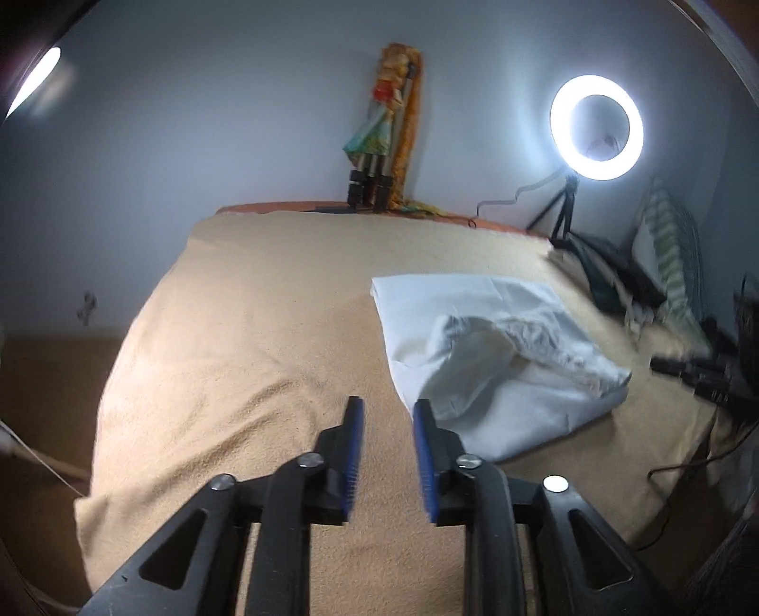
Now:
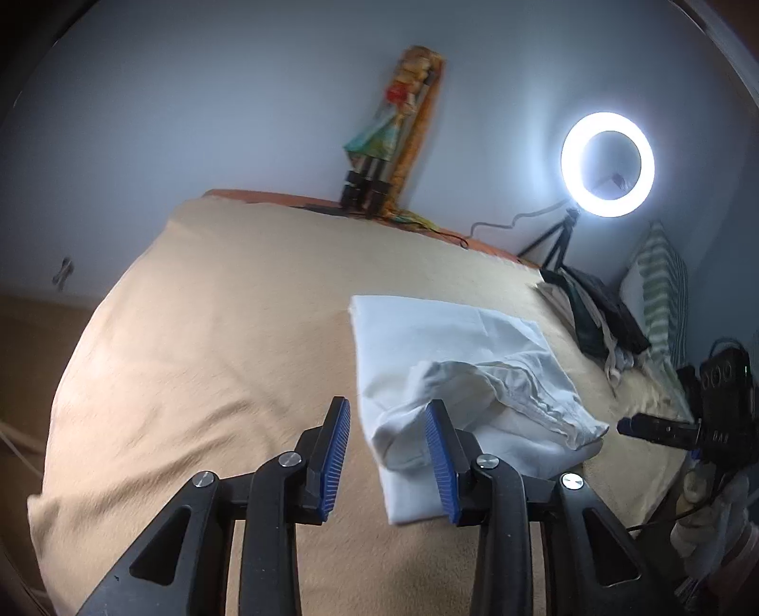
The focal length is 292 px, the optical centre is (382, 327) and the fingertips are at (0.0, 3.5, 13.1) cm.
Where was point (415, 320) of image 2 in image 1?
[432, 292]
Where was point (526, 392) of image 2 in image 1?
[545, 344]
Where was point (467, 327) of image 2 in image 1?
[482, 294]
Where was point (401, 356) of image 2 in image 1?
[422, 322]
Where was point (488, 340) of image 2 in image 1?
[504, 304]
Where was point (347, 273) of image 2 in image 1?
[364, 262]
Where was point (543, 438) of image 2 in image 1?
[567, 387]
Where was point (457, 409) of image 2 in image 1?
[479, 368]
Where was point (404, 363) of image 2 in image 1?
[426, 328]
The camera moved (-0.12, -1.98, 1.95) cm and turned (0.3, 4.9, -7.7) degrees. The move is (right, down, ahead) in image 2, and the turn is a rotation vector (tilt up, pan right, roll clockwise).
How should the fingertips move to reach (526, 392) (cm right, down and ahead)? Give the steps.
In image 1: (545, 344)
Lens distortion: too large to triangulate
Estimated depth ≈ 20.2 cm
Right of the camera ≈ 11.2 cm
Down from the camera ≈ 5.0 cm
Offset = (right, down, depth) - fingertips = (11.2, 5.0, 20.2) - (0.0, 3.5, 13.1) = (11.2, 1.5, 7.1) cm
Between the fingers? no
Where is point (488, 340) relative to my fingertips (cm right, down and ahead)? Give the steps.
In image 1: (504, 304)
Lens distortion: too large to triangulate
Estimated depth ≈ 26.4 cm
Right of the camera ≈ 10.1 cm
Down from the camera ≈ 1.3 cm
Offset = (right, down, depth) - fingertips = (10.1, 1.3, 26.4) - (0.0, 3.5, 13.1) = (10.1, -2.2, 13.3) cm
Between the fingers? no
